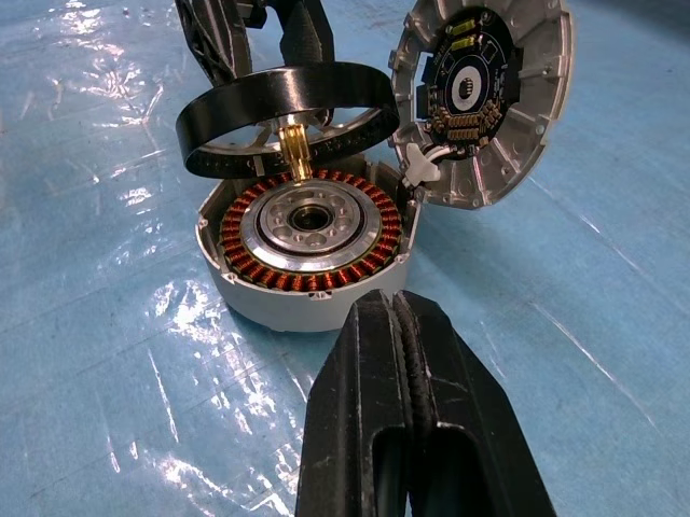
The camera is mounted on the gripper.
Which is farther from the spot the photo was taken from, point 541,340 or the lid at 507,119?
=> Point 541,340 is farther.
Tell me if the motor housing at 307,242 is farther away than point 486,82. Reply YES or NO.
=> YES
How far is point 580,427 from me, looking through this camera? Roughly is fine.
=> Around 6 inches.
